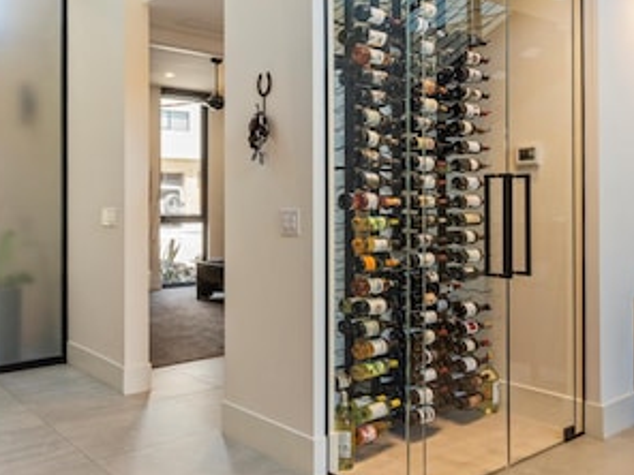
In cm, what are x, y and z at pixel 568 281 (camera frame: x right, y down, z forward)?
(134, 23, 371)

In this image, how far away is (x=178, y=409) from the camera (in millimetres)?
3686

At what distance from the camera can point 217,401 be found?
389 centimetres

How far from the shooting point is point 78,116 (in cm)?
431

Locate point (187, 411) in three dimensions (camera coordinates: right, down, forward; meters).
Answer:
(-0.79, 1.03, 3.65)

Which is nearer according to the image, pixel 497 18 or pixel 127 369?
pixel 497 18

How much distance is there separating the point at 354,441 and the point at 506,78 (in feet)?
6.57

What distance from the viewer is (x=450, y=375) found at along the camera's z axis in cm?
338

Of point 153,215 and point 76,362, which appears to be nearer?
point 76,362

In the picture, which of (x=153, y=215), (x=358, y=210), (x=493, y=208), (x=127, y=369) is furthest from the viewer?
(x=153, y=215)

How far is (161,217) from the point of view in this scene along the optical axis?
904 cm

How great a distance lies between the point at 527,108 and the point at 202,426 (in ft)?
8.33

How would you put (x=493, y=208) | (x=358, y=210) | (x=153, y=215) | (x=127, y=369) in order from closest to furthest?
(x=358, y=210) < (x=493, y=208) < (x=127, y=369) < (x=153, y=215)

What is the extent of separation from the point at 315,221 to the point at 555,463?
5.55 ft

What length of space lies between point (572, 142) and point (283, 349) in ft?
6.45

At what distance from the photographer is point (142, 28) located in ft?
12.8

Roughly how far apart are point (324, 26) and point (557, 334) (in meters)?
2.17

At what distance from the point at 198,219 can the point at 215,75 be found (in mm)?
2602

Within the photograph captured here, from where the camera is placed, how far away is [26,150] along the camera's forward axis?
14.0 ft

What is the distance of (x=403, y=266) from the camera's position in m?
2.89

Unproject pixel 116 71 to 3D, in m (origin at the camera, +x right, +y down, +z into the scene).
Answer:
(-1.34, -1.11, 3.88)

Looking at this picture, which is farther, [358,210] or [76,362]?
[76,362]

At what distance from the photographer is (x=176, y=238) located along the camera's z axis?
9.28 metres
